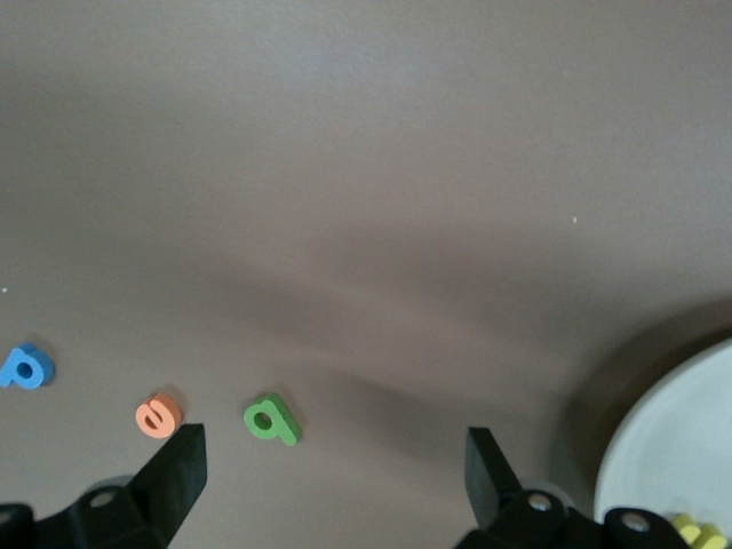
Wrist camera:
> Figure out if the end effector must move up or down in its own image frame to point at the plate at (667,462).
down
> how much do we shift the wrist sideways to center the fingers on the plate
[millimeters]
right: 168 mm
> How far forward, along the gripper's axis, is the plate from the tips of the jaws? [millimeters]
60 mm
